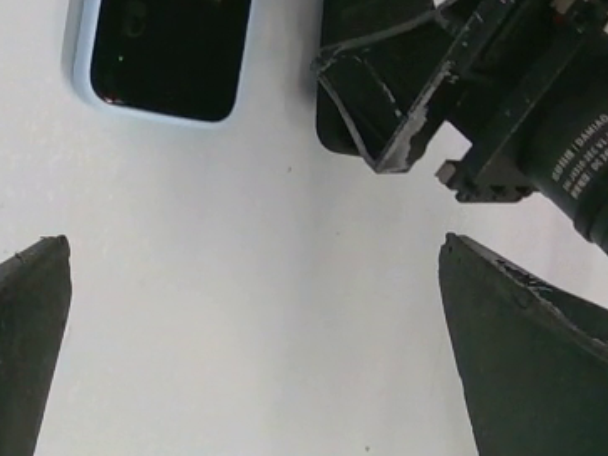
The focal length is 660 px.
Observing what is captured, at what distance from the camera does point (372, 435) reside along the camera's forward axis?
419 millimetres

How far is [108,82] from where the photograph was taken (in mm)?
247

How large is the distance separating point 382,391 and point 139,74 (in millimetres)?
257

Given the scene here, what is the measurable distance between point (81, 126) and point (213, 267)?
0.094m

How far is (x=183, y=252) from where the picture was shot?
0.297 metres

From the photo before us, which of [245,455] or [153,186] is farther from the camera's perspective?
[245,455]

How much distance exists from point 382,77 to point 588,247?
1.232 ft

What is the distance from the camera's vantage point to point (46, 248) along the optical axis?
13.3cm

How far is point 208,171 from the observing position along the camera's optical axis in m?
0.299

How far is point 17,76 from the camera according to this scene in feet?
0.760

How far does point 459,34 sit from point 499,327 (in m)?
0.150

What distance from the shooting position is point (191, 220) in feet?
0.977

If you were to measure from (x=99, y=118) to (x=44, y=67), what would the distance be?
30 millimetres

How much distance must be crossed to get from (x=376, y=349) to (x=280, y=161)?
0.143 meters

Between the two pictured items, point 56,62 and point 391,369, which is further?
point 391,369

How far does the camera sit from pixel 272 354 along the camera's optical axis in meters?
0.348

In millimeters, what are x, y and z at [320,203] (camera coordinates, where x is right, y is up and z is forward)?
(8, 13, 352)

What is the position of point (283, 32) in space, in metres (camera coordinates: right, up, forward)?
(-0.010, 0.095, 0.313)

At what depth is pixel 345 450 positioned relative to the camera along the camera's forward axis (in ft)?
1.327

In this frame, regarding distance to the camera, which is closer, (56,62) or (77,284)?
(56,62)

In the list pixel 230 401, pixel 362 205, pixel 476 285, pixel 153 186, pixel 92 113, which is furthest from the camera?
pixel 362 205

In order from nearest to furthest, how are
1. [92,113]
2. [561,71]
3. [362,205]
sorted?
[561,71]
[92,113]
[362,205]

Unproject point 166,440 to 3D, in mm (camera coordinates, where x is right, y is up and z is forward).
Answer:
(-65, -99, 311)
